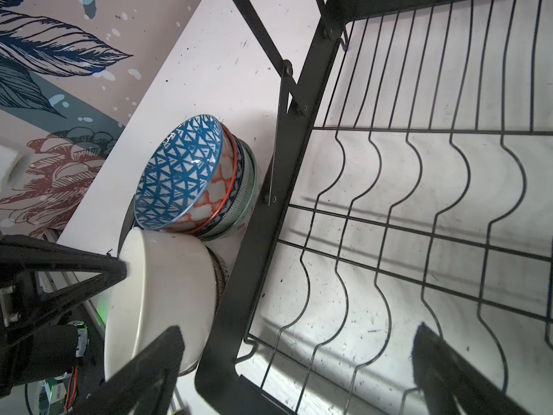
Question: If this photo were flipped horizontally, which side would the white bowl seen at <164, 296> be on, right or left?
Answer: right

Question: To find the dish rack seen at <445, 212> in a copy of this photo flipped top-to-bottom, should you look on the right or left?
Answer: right

